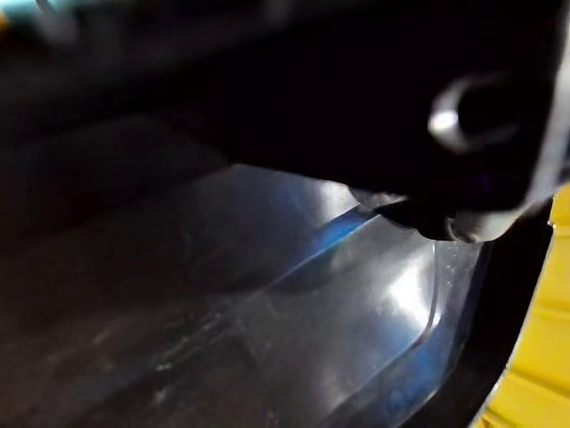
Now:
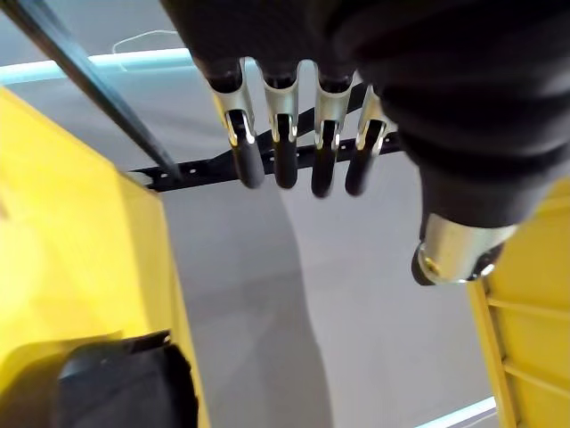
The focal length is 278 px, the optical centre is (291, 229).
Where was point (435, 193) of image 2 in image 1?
on the gripper
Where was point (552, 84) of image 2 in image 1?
moved
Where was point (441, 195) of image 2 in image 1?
on the gripper
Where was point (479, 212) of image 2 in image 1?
on the gripper
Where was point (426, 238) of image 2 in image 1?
on the gripper
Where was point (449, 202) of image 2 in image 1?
on the gripper
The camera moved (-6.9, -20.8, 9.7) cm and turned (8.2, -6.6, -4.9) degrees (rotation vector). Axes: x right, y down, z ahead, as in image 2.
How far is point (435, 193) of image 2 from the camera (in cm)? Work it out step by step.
Same point in image 1: it moves with the camera, so can't triangulate
Depth by eye ≈ 6.8 cm
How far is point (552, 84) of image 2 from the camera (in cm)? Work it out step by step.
Same point in image 1: it moved, so can't triangulate
Depth by eye ≈ 4.2 cm
